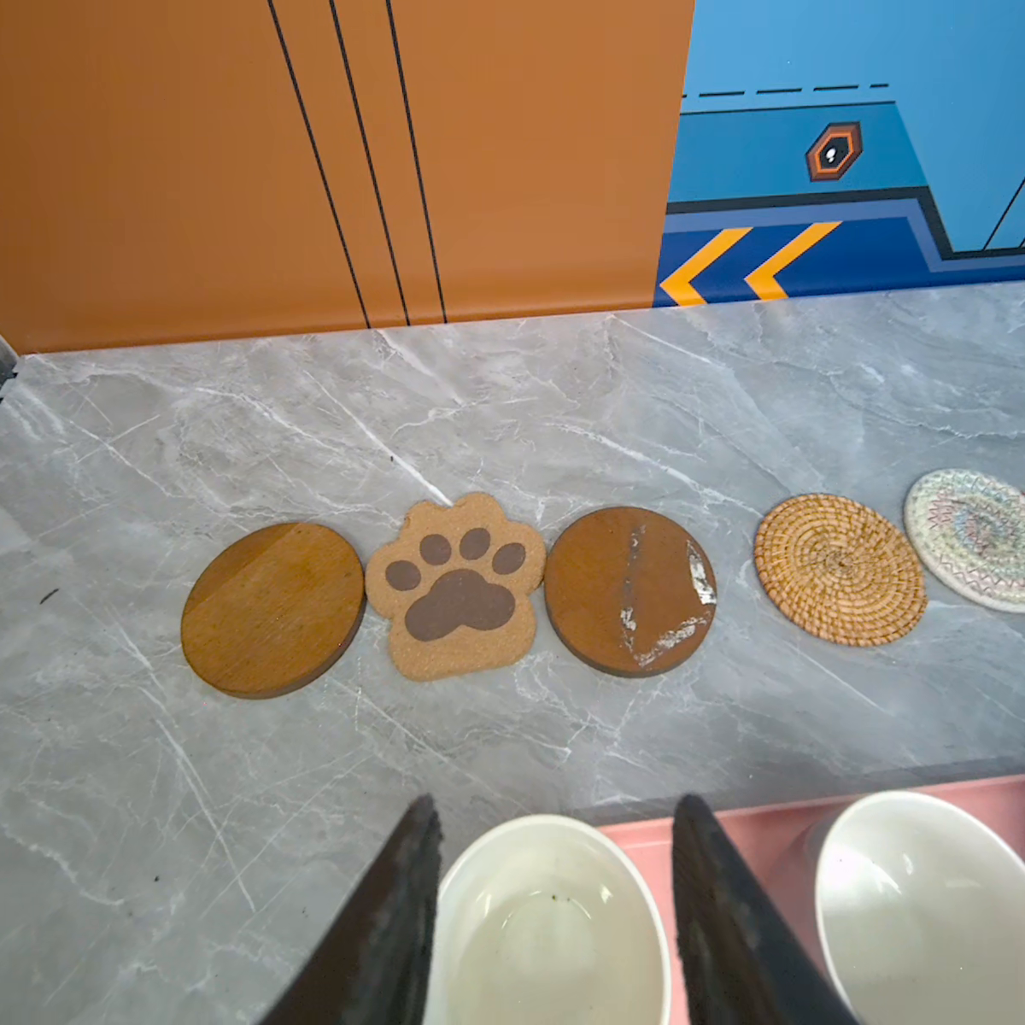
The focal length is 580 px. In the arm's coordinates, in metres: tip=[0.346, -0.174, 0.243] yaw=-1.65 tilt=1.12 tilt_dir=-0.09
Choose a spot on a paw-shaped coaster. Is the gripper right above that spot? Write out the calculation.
Paw-shaped coaster: pixel (454, 578)
Spot straight below the gripper: (540, 927)
Offset right in the picture ~ -0.058 m
Offset up in the picture ~ 0.173 m
Picture right, in the arm's axes = (cos(yaw), sin(yaw)) = (cos(-1.65), sin(-1.65)) = (-0.079, -0.997)
Picture up, in the arm's axes = (-sin(yaw), cos(yaw)) = (0.997, -0.079)
Move = offset right * picture right + offset up * picture up = -0.058 * (-0.079, -0.997) + 0.173 * (0.997, -0.079) = (0.177, 0.044) m
Target = tip + move = (0.346, -0.174) + (0.177, 0.044) = (0.523, -0.130) m
Length of the move = sqrt(0.177**2 + 0.044**2) = 0.182 m
Lined up (within 0.02 m)? 0.182 >= 0.02, so no
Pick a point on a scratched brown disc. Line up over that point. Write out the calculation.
Scratched brown disc: pixel (631, 571)
Spot straight below the gripper: (540, 927)
Offset right in the picture ~ 0.055 m
Offset up in the picture ~ 0.175 m
Picture right, in the arm's axes = (cos(yaw), sin(yaw)) = (cos(-1.65), sin(-1.65)) = (-0.079, -0.997)
Picture up, in the arm's axes = (-sin(yaw), cos(yaw)) = (0.997, -0.079)
Move = offset right * picture right + offset up * picture up = 0.055 * (-0.079, -0.997) + 0.175 * (0.997, -0.079) = (0.170, -0.069) m
Target = tip + move = (0.346, -0.174) + (0.170, -0.069) = (0.516, -0.243) m
Length of the move = sqrt(0.170**2 + (-0.069)**2) = 0.183 m
Lined up already (within 0.02 m)? 0.183 >= 0.02, so no
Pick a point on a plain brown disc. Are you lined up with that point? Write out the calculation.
Plain brown disc: pixel (278, 600)
Spot straight below the gripper: (540, 927)
Offset right in the picture ~ -0.166 m
Offset up in the picture ~ 0.158 m
Picture right, in the arm's axes = (cos(yaw), sin(yaw)) = (cos(-1.65), sin(-1.65)) = (-0.079, -0.997)
Picture up, in the arm's axes = (-sin(yaw), cos(yaw)) = (0.997, -0.079)
Move = offset right * picture right + offset up * picture up = -0.166 * (-0.079, -0.997) + 0.158 * (0.997, -0.079) = (0.171, 0.153) m
Target = tip + move = (0.346, -0.174) + (0.171, 0.153) = (0.517, -0.021) m
Length of the move = sqrt(0.171**2 + 0.153**2) = 0.229 m
Lined up (within 0.02 m)? 0.229 >= 0.02, so no
